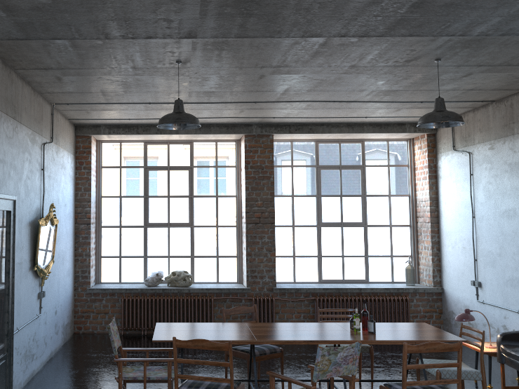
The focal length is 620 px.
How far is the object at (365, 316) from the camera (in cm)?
669.9
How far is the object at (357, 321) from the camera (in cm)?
665.7
